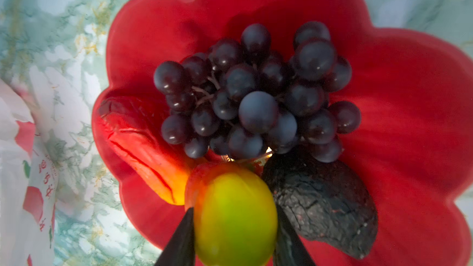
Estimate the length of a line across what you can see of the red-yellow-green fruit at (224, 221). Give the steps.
Real size: about 3.4 cm
Endpoints: (194, 221), (277, 221)
Size in pixels = 277 - 194 = 83 px
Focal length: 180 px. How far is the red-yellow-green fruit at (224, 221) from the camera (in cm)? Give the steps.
Distance = focal length * real size / size in pixels = 180 * 3.4 / 83 = 7.4 cm
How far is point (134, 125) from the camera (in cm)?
12.6
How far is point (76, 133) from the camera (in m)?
0.249
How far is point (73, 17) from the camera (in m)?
0.189
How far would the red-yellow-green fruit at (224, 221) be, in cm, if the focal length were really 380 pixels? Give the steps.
Distance = focal length * real size / size in pixels = 380 * 3.4 / 83 = 15.6 cm
